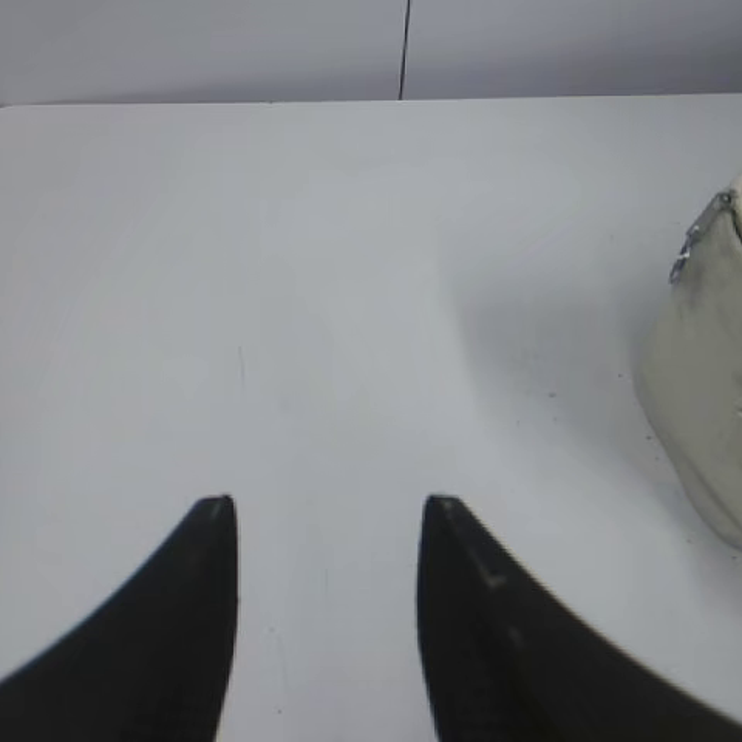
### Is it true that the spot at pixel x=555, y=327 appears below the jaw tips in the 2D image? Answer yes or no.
no

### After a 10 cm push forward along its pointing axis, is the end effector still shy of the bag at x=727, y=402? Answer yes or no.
yes

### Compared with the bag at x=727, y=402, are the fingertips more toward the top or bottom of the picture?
bottom

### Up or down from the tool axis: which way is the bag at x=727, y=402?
down

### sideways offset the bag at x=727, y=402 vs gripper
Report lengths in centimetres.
19.1 right

